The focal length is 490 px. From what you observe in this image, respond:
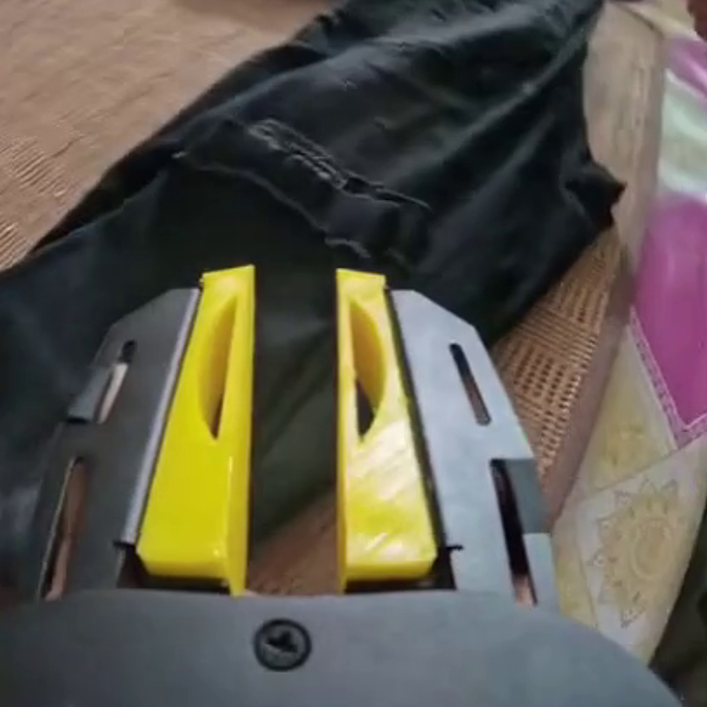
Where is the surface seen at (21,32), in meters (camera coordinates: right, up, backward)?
(-0.500, 0.473, -0.523)

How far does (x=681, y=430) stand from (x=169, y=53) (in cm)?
67.4

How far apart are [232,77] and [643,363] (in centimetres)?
48.1

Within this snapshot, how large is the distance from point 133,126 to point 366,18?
0.321 meters

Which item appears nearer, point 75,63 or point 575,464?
point 575,464

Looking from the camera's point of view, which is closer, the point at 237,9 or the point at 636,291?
the point at 636,291

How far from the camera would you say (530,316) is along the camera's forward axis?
0.378 metres

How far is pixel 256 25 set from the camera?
1.757ft

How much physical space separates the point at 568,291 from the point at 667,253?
151 mm

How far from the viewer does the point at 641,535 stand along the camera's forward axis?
32.0 cm

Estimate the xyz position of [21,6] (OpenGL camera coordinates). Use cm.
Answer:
(-56.1, 57.6, -56.6)

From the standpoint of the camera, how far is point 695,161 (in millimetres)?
513

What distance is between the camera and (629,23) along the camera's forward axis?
65.6 cm

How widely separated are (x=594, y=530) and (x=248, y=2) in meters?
0.735

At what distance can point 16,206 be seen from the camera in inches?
14.72

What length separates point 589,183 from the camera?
40.6cm

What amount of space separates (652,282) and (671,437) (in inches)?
5.79

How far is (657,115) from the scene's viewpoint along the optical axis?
21.08 inches

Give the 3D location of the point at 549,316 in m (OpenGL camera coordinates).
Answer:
(0.158, 0.026, -0.381)

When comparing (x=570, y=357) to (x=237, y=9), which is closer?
(x=570, y=357)

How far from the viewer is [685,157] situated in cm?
51.0
